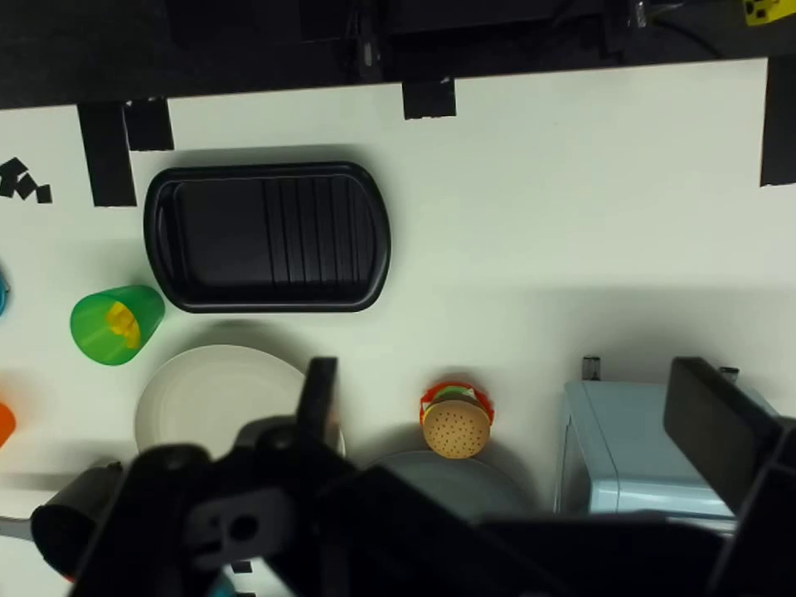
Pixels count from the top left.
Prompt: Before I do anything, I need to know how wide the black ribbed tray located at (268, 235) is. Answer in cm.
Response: Somewhere near 15.2 centimetres.

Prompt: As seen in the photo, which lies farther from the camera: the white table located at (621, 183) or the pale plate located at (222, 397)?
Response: I think the pale plate.

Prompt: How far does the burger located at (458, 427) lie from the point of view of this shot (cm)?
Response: Its depth is about 61.9 centimetres.

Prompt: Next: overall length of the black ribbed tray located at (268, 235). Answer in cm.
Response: Best guess, 25.6 centimetres.

